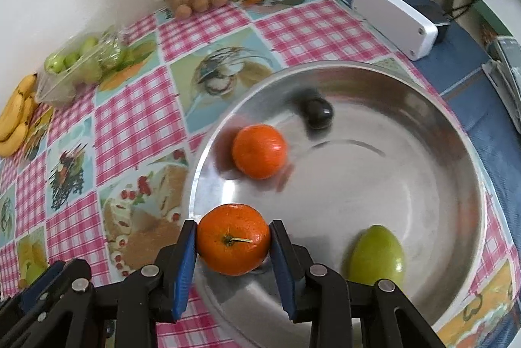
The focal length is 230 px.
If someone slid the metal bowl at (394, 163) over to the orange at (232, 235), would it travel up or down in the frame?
down
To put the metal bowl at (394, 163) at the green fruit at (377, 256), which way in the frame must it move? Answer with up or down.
down
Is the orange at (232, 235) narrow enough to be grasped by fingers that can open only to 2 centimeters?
no
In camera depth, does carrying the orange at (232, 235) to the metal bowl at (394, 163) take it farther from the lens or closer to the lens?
farther
